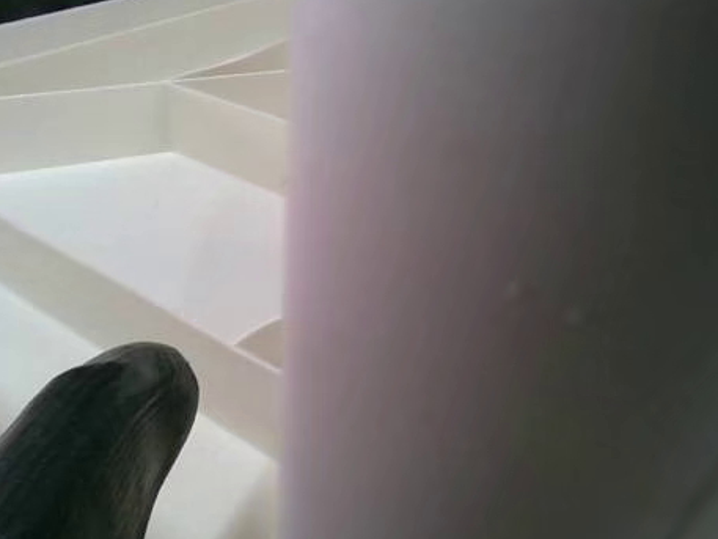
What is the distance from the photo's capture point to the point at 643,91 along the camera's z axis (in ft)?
0.269

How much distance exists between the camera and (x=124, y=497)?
0.233 ft

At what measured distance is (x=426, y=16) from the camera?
0.076 metres

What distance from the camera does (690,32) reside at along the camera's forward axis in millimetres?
64

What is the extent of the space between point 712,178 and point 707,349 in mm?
24

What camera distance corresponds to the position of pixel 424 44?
77mm

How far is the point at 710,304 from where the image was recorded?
89 millimetres

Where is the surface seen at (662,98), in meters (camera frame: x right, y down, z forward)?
(0.038, -0.022, 0.083)

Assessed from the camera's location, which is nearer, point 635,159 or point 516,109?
point 516,109

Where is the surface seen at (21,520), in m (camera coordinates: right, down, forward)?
(-0.034, 0.025, 0.061)

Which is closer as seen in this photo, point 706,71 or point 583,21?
point 583,21

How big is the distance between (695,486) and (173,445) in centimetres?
7.8

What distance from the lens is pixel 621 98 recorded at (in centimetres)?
8.7

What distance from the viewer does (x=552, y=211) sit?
8.2cm

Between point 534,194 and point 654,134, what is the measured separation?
0.036 meters
